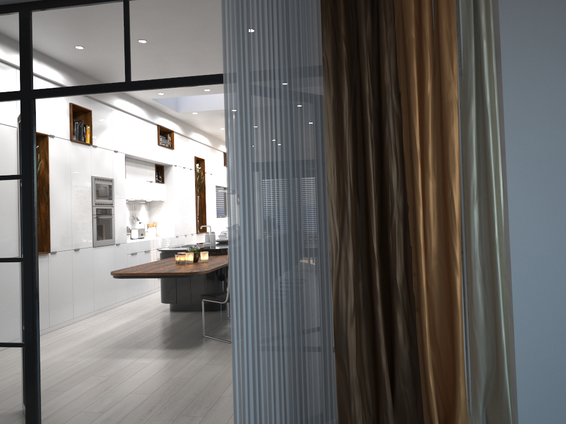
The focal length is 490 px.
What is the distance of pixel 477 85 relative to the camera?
2320mm

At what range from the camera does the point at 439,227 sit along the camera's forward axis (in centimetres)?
231

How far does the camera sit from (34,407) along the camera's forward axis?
2.97 m

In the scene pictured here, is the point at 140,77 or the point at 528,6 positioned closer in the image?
the point at 528,6

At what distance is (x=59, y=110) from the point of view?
6237mm

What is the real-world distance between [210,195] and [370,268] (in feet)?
33.0

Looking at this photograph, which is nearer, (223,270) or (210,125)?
(223,270)

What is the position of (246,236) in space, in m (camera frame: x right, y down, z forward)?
(-0.19, 0.19, 2.51)

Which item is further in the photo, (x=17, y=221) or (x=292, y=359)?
(x=17, y=221)

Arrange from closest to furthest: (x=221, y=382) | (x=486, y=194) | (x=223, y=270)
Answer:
1. (x=486, y=194)
2. (x=221, y=382)
3. (x=223, y=270)

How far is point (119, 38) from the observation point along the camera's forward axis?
9.69 feet

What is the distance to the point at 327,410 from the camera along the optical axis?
2432 mm

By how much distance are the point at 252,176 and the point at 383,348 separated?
1.05 metres

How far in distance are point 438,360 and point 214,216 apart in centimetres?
1035

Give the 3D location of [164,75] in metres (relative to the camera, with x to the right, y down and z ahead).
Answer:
(-0.70, -0.73, 2.90)

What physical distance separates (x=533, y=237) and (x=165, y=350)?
3.74 metres

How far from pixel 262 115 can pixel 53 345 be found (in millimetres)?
4122

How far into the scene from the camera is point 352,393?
2224 mm

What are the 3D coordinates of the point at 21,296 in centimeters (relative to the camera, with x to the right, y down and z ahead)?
(-161, 60, 302)

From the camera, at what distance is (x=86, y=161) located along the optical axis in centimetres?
680

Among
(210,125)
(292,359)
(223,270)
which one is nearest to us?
(292,359)

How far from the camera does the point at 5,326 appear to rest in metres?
3.03

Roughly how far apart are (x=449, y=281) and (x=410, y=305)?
21 cm
